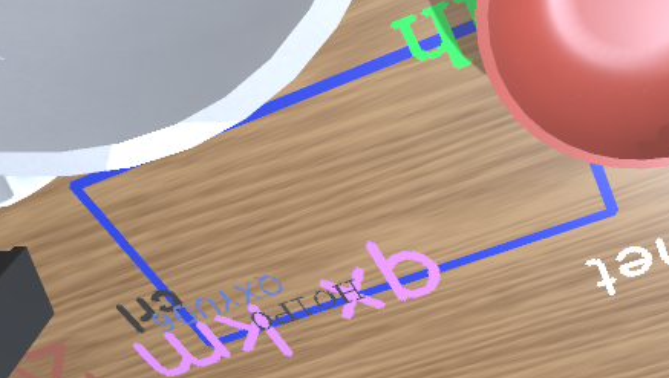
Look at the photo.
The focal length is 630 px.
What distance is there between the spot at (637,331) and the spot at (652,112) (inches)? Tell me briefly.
Looks like 4.0 inches.
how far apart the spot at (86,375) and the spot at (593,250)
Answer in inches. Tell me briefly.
They're about 7.9 inches apart.
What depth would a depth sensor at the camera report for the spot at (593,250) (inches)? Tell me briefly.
About 8.3 inches.
